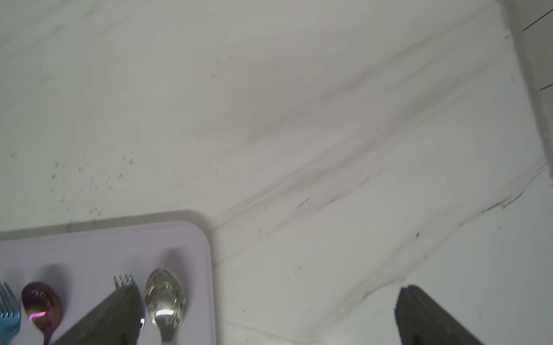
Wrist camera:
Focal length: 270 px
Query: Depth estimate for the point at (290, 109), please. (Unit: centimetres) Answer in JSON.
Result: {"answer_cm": 31.0}
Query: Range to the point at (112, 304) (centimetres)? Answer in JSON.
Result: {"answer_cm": 8.4}
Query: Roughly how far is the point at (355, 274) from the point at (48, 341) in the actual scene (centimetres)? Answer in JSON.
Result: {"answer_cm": 32.3}
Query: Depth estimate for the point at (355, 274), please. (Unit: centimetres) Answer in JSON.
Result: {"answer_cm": 28.7}
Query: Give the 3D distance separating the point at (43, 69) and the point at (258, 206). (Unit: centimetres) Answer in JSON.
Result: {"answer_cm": 32.1}
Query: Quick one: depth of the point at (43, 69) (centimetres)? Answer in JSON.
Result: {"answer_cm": 32.7}
